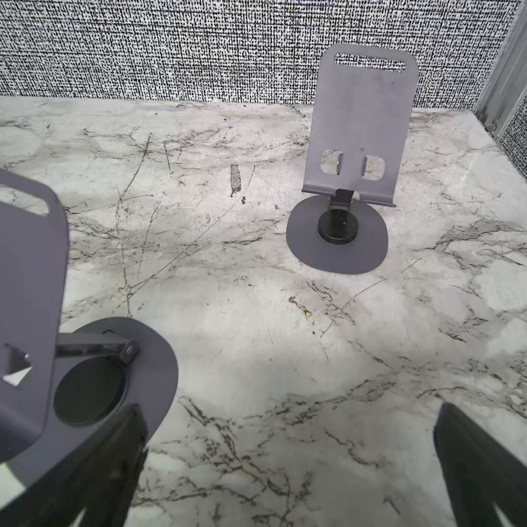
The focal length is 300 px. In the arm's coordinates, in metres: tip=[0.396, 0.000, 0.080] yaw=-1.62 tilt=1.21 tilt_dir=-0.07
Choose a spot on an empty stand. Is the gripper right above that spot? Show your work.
Empty stand: at (2, 292)
Where the gripper would land: (291, 468)
Offset right in the image: about -0.102 m
Offset up in the image: about 0.032 m
Image right, in the arm's axes = (cos(yaw), sin(yaw)) = (cos(-1.62), sin(-1.62)) = (-0.049, -0.999)
Image up, in the arm's axes = (-sin(yaw), cos(yaw)) = (0.999, -0.049)
Move = offset right * image right + offset up * image up = -0.102 * (-0.049, -0.999) + 0.032 * (0.999, -0.049) = (0.037, 0.100) m
Goal = tip + move = (0.396, 0.000) + (0.037, 0.100) = (0.433, 0.100) m
Length of the move = sqrt(0.037^2 + 0.100^2) = 0.107 m
Lined up (within 0.02 m)? 0.107 >= 0.02, so no
